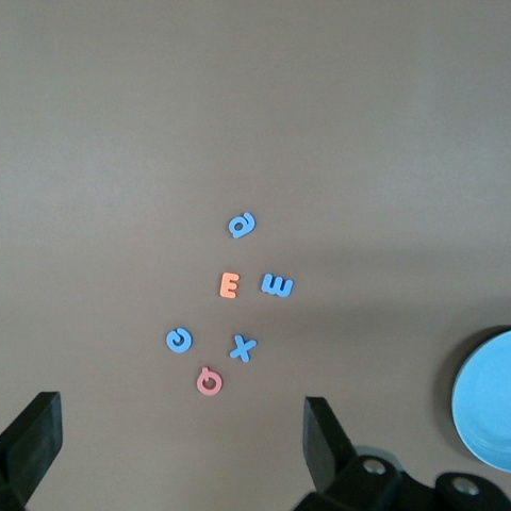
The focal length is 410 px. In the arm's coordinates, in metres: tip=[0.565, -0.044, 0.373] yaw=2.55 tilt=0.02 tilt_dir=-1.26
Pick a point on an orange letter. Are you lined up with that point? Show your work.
Orange letter: pixel (230, 279)
Going straight down, the gripper lands at: (205, 284)
Gap right in the picture ≈ 0.032 m
Gap up in the picture ≈ 0.007 m
Picture right, in the arm's axes = (cos(yaw), sin(yaw)) = (cos(2.55), sin(2.55)) = (-0.830, 0.558)
Picture up, in the arm's axes = (-sin(yaw), cos(yaw)) = (-0.558, -0.830)
Move = gap right * picture right + gap up * picture up = 0.032 * (-0.830, 0.558) + 0.007 * (-0.558, -0.830) = (-0.030, 0.012) m
Goal = tip + move = (0.565, -0.044) + (-0.030, 0.012) = (0.535, -0.032) m
Distance to move = sqrt((-0.030)^2 + 0.012^2) = 0.032 m
Lined up (within 0.02 m)? 0.032 >= 0.02, so no
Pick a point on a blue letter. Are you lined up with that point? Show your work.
Blue letter: pixel (280, 286)
Going straight down, the gripper lands at: (205, 284)
Gap right in the picture ≈ 0.098 m
Gap up in the picture ≈ -0.004 m
Picture right, in the arm's axes = (cos(yaw), sin(yaw)) = (cos(2.55), sin(2.55)) = (-0.830, 0.558)
Picture up, in the arm's axes = (-sin(yaw), cos(yaw)) = (-0.558, -0.830)
Move = gap right * picture right + gap up * picture up = 0.098 * (-0.830, 0.558) + (-0.004) * (-0.558, -0.830) = (-0.079, 0.058) m
Goal = tip + move = (0.565, -0.044) + (-0.079, 0.058) = (0.486, 0.014) m
Distance to move = sqrt((-0.079)^2 + 0.058^2) = 0.098 m
Lined up (within 0.02 m)? 0.098 >= 0.02, so no
